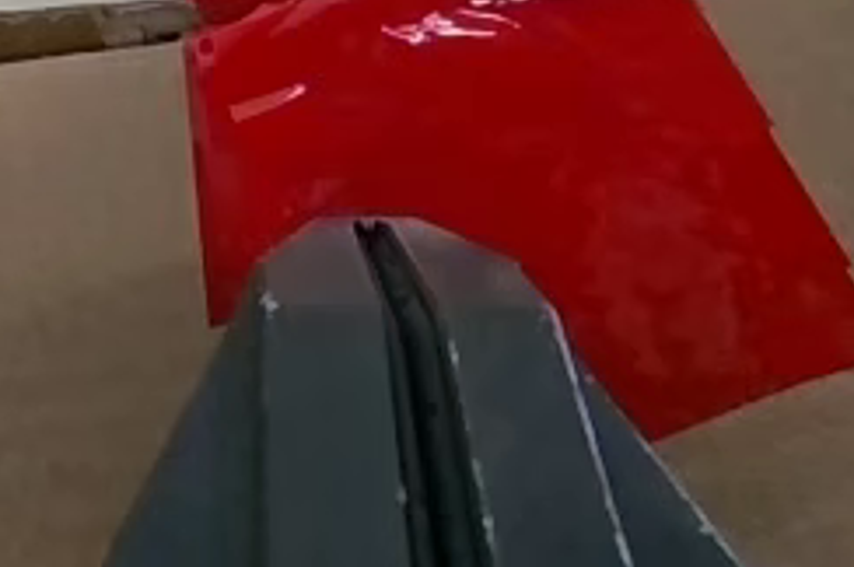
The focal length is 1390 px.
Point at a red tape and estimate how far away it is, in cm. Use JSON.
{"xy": [575, 127], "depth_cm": 12.3}
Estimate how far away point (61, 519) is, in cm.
9.7
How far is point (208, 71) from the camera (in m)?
0.13
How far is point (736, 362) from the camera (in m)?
0.11
